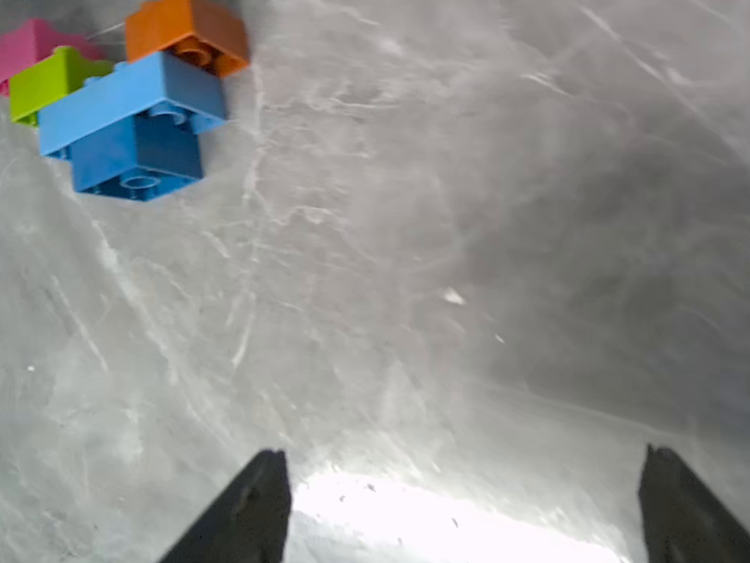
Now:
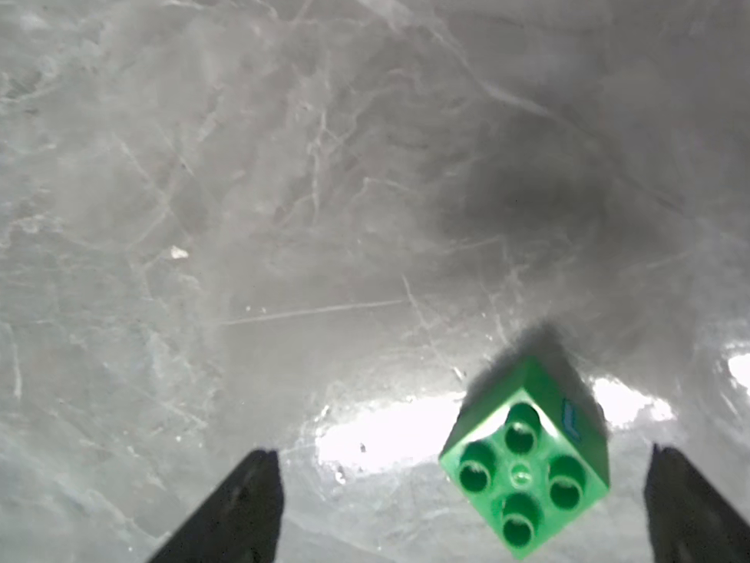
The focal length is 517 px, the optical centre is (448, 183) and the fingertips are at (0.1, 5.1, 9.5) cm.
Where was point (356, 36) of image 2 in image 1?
[712, 171]
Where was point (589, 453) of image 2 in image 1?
out of view
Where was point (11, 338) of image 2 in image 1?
[252, 308]
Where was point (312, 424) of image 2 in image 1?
[537, 523]
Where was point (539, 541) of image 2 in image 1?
out of view
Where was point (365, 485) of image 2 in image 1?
out of view
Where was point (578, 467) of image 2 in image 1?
out of view
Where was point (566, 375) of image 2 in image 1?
out of view
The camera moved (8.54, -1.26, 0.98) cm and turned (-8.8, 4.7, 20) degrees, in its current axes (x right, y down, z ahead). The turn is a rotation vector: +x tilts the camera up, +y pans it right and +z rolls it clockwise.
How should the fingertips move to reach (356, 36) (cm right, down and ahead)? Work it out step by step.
In image 1: (712, 171)
Lens distortion: small
Without the rotation = (712, 171) rotated by (8.8, -4.7, -20) degrees = (635, 12)
Shift in x = 635 - 356 = 279 px
Pixels from centre = 635 - 448 = 187 px
Depth = (focal length * move right - pixels from centre * move ahead) / shift = (517 * 8.54 - 187 * 0.98) / 279 = (4415.18 - 183.26) / 279 = 4231.92 / 279 = 15.2 cm
Right of the camera: about -2.7 cm
Down from the camera: about -4.1 cm
Offset = (right, down, depth) - fingertips = (-2.7, -4.1, 15.2) - (0.1, 5.1, 9.5) = (-2.8, -9.2, 5.7) cm
Would closing now pinch that exact spot? no
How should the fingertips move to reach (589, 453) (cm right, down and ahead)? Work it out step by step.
In image 1: out of view, so can't triangulate
Estimated depth: about 12.9 cm
Right of the camera: about 3.5 cm
Down from the camera: about 6.3 cm
Offset = (right, down, depth) - fingertips = (3.5, 6.3, 12.9) - (0.1, 5.1, 9.5) = (3.4, 1.2, 3.4) cm
Would closing now pinch that exact spot? no
